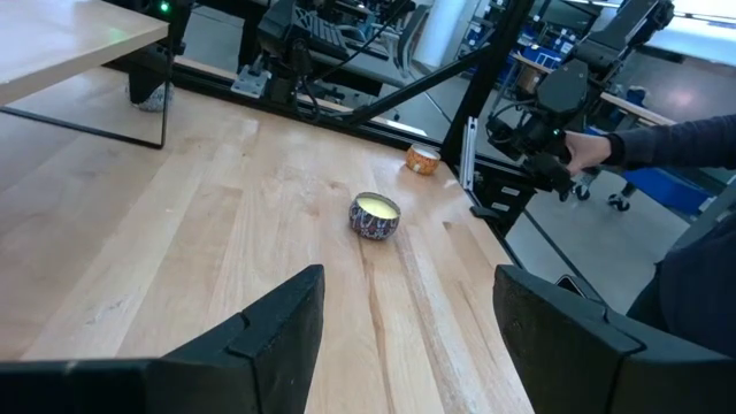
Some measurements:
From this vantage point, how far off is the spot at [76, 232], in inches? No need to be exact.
Roughly 12in.
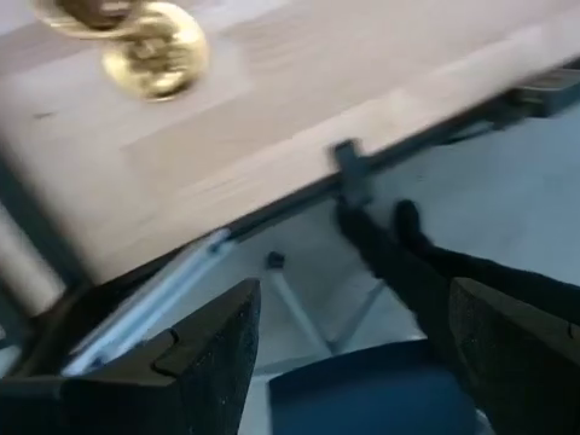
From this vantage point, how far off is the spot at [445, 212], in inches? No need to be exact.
Roughly 50in.
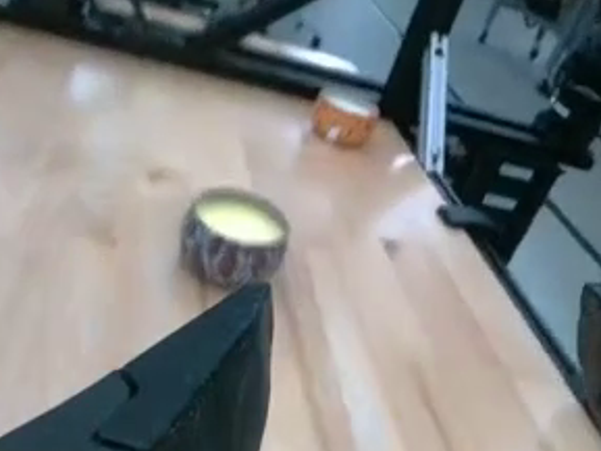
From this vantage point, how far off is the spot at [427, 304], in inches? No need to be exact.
Roughly 18in.
